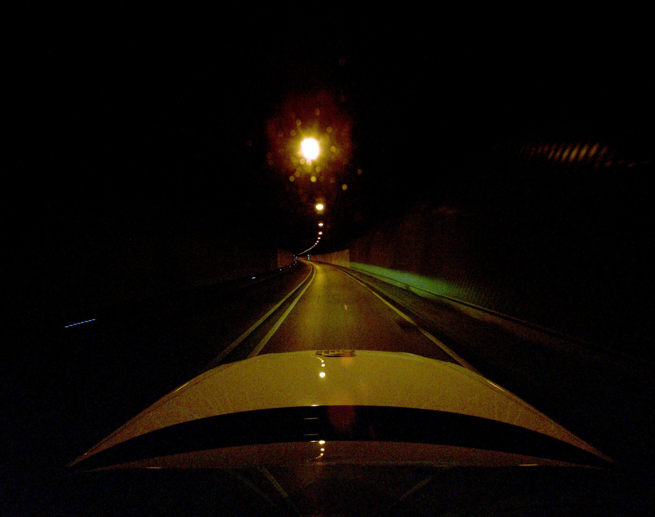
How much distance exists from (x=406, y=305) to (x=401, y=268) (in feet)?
12.9

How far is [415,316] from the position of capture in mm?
6112

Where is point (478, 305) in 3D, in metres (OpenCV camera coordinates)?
(3.20, 1.04, 5.37)

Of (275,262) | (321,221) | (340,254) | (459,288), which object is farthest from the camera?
(340,254)

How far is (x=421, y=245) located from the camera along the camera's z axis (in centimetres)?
883

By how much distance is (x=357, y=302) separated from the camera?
8.34 meters

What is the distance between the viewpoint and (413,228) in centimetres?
955

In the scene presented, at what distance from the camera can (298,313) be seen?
6.77 metres

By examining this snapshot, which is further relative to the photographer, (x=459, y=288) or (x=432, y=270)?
(x=432, y=270)

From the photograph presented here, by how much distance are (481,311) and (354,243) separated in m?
23.2

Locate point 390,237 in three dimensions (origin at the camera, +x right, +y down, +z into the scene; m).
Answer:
(3.17, -1.06, 13.35)

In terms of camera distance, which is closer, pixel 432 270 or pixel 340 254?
pixel 432 270

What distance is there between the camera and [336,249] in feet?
164

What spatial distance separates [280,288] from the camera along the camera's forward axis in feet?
41.6

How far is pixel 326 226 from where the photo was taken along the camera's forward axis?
24891mm

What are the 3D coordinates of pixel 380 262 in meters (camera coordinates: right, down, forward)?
(3.09, 0.32, 15.67)

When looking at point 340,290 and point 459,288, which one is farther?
point 340,290

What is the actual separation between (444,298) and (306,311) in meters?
4.01

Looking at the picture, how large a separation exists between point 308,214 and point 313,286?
7.49 meters

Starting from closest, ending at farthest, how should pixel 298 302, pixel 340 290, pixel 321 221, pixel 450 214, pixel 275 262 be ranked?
pixel 450 214 → pixel 298 302 → pixel 340 290 → pixel 321 221 → pixel 275 262

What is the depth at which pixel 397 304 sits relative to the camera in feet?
26.0

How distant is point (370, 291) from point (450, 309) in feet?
15.1

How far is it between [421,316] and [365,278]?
1016 centimetres
